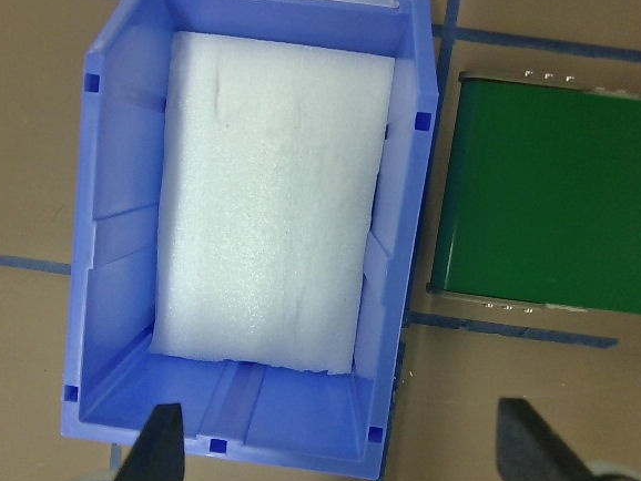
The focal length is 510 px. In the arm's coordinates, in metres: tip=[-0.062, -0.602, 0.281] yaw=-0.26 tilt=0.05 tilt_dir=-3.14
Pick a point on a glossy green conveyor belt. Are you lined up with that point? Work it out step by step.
Glossy green conveyor belt: at (545, 215)
Going straight down, the gripper lands at: (325, 262)
Gap right in the picture ≈ 0.157 m
Gap up in the picture ≈ 0.041 m
Picture right, in the arm's axes = (cos(yaw), sin(yaw)) = (cos(-0.26), sin(-0.26)) = (0.966, -0.257)
Picture up, in the arm's axes = (-sin(yaw), cos(yaw)) = (0.257, 0.966)
Move = gap right * picture right + gap up * picture up = 0.157 * (0.966, -0.257) + 0.041 * (0.257, 0.966) = (0.162, -0.001) m
Target = tip + move = (-0.062, -0.602) + (0.162, -0.001) = (0.100, -0.603) m
Distance to move = sqrt(0.162^2 + (-0.001)^2) = 0.162 m
Lined up (within 0.02 m)? 0.162 >= 0.02, so no
